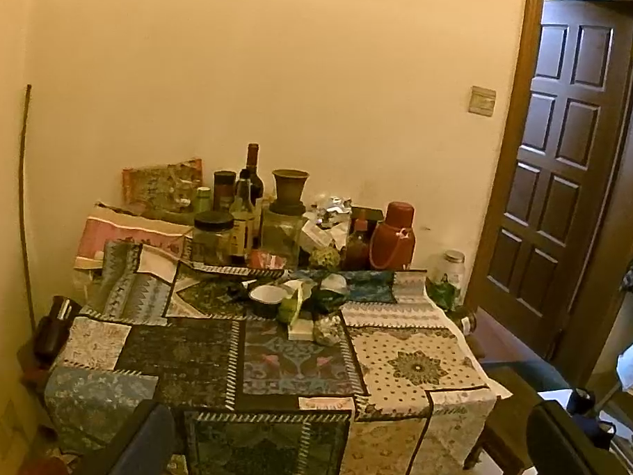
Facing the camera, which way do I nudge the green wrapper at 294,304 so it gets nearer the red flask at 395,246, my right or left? left
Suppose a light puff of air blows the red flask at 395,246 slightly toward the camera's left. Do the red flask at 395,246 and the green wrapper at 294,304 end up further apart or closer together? closer together
